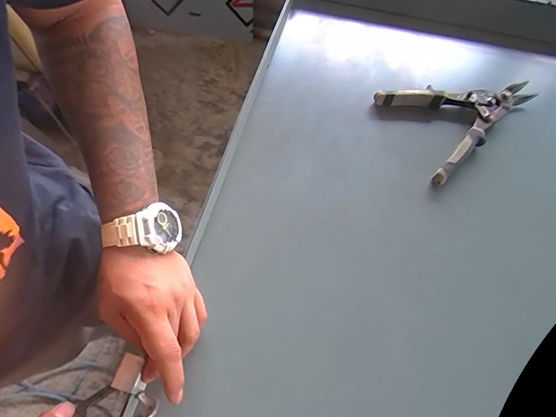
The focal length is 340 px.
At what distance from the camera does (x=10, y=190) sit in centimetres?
28.3

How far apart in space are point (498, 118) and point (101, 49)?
497 mm

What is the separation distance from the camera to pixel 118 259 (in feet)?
1.067

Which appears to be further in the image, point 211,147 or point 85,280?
point 211,147

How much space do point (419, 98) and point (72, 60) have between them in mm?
430

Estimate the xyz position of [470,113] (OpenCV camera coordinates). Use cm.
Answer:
(27.4, -13.5, 48.5)

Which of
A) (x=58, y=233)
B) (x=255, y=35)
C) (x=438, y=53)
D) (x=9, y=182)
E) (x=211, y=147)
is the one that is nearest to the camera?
(x=9, y=182)

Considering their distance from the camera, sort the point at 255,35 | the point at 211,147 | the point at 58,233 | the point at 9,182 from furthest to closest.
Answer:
the point at 255,35 > the point at 211,147 > the point at 58,233 > the point at 9,182

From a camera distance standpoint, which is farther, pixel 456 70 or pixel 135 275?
pixel 456 70

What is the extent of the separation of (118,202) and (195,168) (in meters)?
1.116

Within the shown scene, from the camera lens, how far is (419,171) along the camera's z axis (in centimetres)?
43.9

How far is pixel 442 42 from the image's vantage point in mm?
583

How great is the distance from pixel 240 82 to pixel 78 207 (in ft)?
4.289

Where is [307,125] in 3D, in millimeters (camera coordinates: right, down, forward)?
(42, -118, 485)

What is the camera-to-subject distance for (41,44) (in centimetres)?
32.4

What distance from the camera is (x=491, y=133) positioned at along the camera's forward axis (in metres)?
0.469

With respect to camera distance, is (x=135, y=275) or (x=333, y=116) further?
(x=333, y=116)

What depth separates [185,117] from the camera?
1543 millimetres

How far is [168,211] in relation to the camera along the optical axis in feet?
1.174

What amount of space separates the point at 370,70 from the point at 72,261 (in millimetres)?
671

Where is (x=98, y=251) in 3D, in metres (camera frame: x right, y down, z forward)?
(-0.238, 0.057, 0.451)

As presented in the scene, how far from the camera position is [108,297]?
0.316 m
